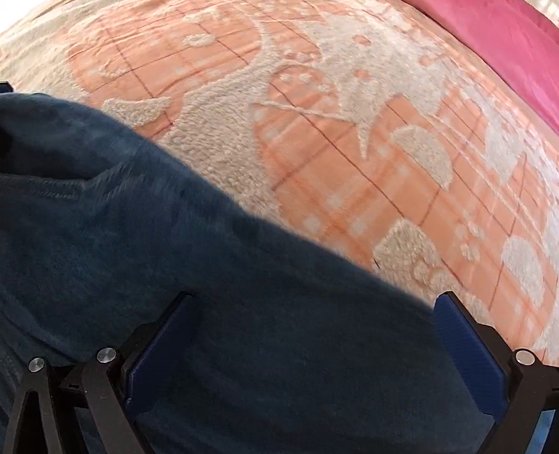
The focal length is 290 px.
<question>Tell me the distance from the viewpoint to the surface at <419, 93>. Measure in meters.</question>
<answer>About 0.232 meters.</answer>
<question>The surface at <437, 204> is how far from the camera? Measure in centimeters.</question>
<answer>About 17.4 centimeters.</answer>
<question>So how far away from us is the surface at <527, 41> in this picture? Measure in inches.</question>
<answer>About 11.6 inches.</answer>
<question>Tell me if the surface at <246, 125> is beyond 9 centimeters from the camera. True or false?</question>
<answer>True.</answer>
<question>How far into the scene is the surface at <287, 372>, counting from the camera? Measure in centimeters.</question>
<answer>About 11.1 centimeters.</answer>
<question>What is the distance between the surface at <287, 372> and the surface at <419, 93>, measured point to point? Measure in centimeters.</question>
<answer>About 26.0 centimeters.</answer>
